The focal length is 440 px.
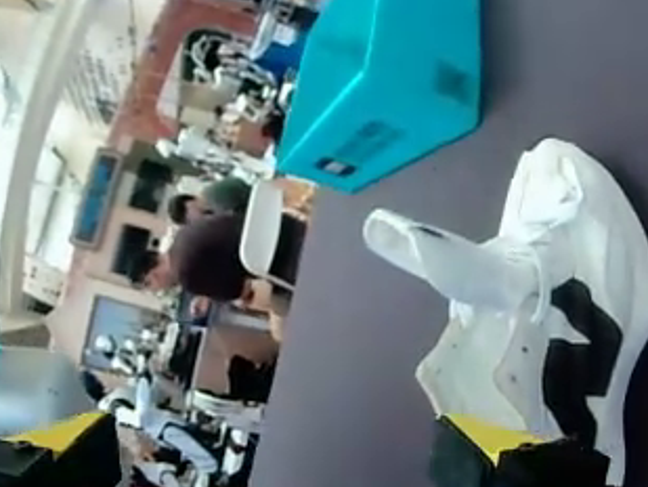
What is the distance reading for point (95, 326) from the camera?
249.49 inches

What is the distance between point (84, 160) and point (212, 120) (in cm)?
278.9

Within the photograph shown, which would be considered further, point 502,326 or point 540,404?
point 502,326

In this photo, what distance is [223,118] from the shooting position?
5.32m

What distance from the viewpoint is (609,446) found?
7.57 inches

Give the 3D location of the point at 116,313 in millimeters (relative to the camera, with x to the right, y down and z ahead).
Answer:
(-3275, 1111, 6393)

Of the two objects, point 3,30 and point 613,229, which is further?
point 3,30

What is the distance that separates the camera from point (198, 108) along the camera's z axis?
577.7cm

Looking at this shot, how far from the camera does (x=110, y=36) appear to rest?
19.593ft

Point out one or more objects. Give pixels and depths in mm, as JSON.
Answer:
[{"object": "white shoe", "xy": [540, 341], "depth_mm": 199}]

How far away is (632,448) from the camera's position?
19.5cm

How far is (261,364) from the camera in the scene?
2.44 meters

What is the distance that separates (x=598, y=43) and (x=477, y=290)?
0.873 ft

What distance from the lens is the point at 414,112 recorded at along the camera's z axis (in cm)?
45.5

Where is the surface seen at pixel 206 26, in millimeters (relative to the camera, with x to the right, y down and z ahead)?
(-1716, -3343, 6008)

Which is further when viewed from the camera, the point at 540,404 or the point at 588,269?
the point at 588,269

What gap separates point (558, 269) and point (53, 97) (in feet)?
24.80

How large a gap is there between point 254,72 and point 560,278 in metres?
5.25
